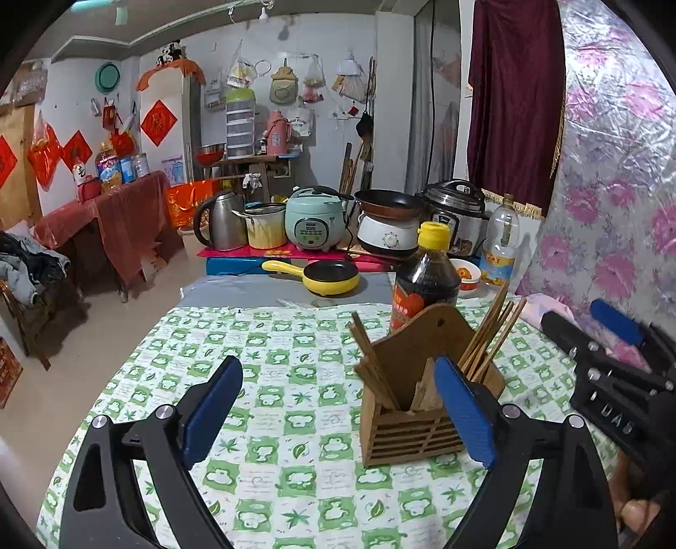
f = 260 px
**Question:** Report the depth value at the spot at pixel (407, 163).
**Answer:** 2008 mm

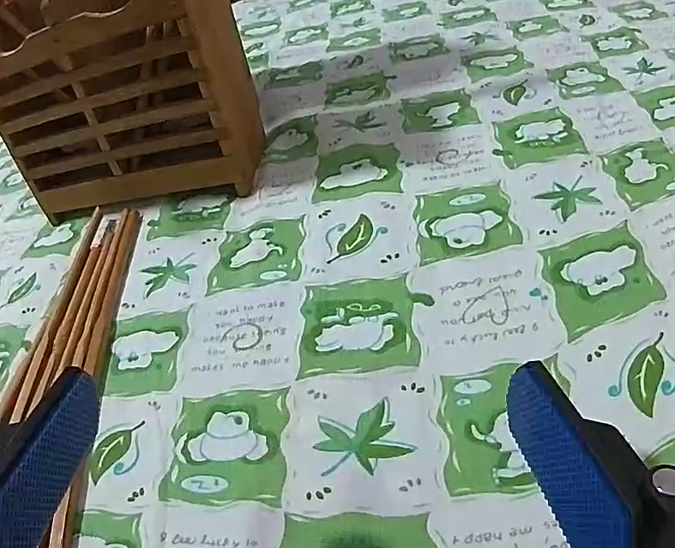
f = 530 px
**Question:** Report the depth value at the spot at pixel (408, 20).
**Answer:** 404 mm

